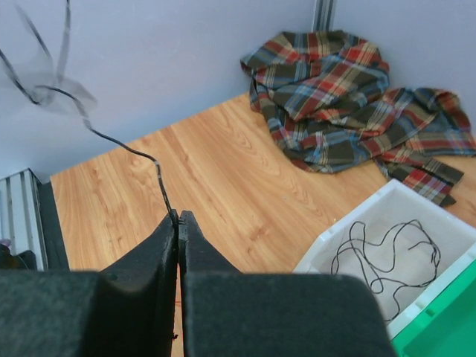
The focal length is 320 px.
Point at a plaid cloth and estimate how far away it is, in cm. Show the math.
Position in the image: (342, 122)
Opposite edges: (245, 57), (462, 172)
Apparent size = √((462 − 245)² + (172 − 57)²) = 246 px
Real size ≈ 45.3 cm
Depth = focal length × real size ÷ apparent size = 320 × 45.3 ÷ 246 = 58.9 cm
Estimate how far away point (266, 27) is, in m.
0.69
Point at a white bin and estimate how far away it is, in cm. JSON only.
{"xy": [395, 206], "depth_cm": 42.5}
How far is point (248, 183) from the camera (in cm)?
55.9
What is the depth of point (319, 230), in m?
0.48
